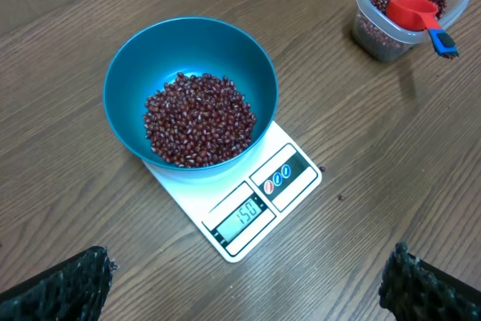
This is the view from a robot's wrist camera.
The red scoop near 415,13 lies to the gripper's right.
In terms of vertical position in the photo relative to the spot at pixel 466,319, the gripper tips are further up.
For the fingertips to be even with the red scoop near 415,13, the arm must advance 35 cm.
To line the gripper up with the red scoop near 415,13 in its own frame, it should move 21 cm to the right and 8 cm up.
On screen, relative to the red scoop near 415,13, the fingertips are lower.
